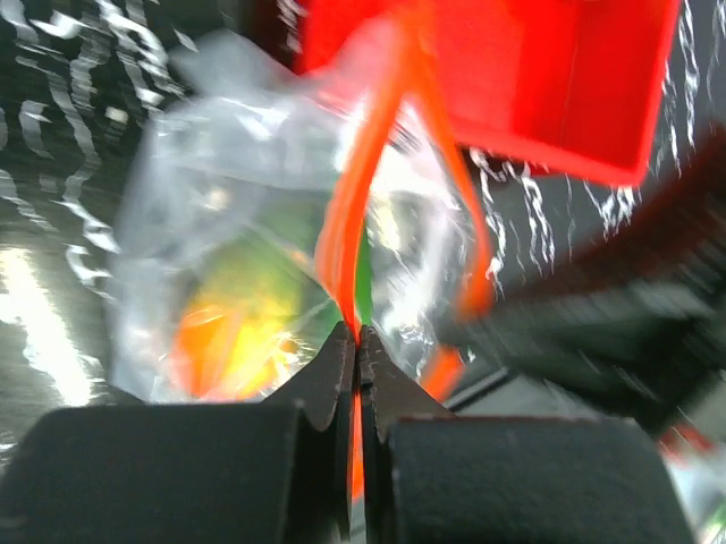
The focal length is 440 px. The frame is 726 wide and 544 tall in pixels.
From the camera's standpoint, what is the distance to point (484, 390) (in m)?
0.42

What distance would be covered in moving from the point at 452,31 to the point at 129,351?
1.051ft

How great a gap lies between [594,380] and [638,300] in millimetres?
45

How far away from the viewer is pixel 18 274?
9.34 inches

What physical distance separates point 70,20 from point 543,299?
0.890 feet

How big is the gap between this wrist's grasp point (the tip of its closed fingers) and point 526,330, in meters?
0.06

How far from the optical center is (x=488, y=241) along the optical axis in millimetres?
390

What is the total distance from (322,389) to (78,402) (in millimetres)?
240

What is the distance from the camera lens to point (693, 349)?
133mm

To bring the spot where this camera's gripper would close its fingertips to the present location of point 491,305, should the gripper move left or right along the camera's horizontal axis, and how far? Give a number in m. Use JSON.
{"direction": "right", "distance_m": 0.052}

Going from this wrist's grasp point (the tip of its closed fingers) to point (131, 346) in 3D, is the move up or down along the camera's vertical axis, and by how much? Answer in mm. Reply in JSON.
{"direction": "down", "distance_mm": 23}

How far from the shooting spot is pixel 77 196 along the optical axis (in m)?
0.24

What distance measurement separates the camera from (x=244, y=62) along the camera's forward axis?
0.879 ft

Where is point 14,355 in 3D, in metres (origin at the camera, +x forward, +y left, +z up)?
(0.242, 0.194, -0.044)

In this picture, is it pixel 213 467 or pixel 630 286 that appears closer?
pixel 213 467

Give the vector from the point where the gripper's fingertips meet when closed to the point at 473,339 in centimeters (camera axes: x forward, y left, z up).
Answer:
(2.0, -4.3, -0.5)

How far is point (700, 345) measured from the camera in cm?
12.9

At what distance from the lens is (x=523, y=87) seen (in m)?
0.38

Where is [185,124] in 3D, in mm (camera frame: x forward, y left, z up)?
(258, 105, 90)

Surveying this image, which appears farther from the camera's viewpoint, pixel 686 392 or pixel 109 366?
pixel 109 366

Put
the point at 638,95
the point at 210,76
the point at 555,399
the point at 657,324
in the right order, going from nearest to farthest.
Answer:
the point at 657,324, the point at 210,76, the point at 638,95, the point at 555,399

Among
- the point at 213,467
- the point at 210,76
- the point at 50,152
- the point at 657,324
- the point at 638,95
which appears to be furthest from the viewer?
the point at 638,95

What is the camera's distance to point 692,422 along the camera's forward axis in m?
0.14

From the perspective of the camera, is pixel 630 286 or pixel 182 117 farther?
pixel 182 117

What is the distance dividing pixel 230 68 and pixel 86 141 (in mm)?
92

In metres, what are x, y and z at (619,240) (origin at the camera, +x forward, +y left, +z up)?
(0.148, -0.086, 0.012)

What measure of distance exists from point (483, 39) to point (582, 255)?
265 millimetres
